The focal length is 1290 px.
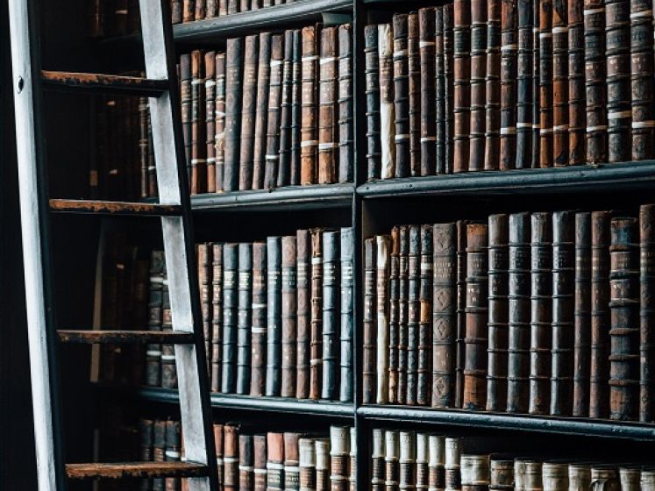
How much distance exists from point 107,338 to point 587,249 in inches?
32.6

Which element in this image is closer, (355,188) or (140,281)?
(355,188)

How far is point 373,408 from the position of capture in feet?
8.08

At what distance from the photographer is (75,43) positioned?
307 cm

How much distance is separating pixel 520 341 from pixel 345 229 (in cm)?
47

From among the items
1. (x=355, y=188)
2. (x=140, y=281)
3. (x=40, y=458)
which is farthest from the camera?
(x=140, y=281)

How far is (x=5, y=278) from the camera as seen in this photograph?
291 centimetres

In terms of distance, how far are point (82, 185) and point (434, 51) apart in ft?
3.37

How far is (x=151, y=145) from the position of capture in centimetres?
294

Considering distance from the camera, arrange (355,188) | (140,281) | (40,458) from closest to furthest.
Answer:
(40,458)
(355,188)
(140,281)

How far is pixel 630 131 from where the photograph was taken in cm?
215

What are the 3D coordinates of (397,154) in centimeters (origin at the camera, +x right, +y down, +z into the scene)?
(13, -17, 247)

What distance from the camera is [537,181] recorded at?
2.24 m

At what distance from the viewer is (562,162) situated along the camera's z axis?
7.29ft

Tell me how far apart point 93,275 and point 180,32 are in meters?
0.62

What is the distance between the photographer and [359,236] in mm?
2514

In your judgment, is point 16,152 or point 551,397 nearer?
point 551,397

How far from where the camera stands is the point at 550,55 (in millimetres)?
2242

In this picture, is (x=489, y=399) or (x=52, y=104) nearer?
(x=489, y=399)

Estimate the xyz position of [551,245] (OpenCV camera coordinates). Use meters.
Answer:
(0.39, 0.00, 2.23)

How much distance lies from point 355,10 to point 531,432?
88 cm

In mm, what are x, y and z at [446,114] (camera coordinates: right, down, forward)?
(222, -244, 2395)

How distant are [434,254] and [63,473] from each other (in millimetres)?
785
